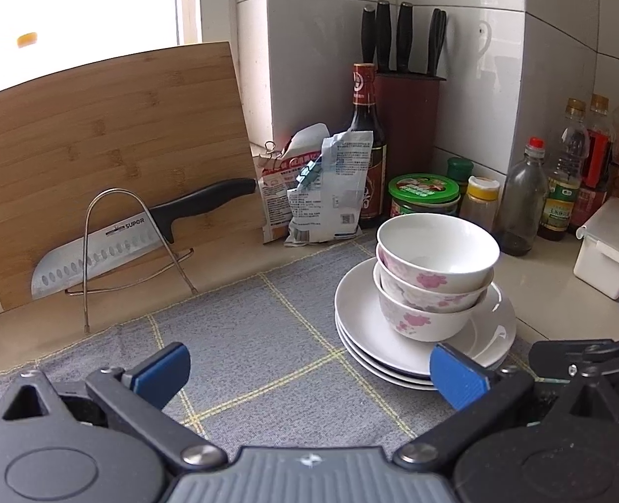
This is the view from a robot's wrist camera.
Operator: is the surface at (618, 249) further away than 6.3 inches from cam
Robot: yep
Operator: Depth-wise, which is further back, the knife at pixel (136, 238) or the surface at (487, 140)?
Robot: Comparing the surface at (487, 140) and the knife at pixel (136, 238), the more distant object is the surface at (487, 140).
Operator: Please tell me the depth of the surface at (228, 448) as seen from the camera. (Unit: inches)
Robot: The camera is separated from the surface at (228, 448) by 10.2 inches.
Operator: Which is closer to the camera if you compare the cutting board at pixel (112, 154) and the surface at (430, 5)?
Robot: Depth-wise, of the cutting board at pixel (112, 154) and the surface at (430, 5), the nearer is the cutting board at pixel (112, 154).
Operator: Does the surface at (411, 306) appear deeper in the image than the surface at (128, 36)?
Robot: nope
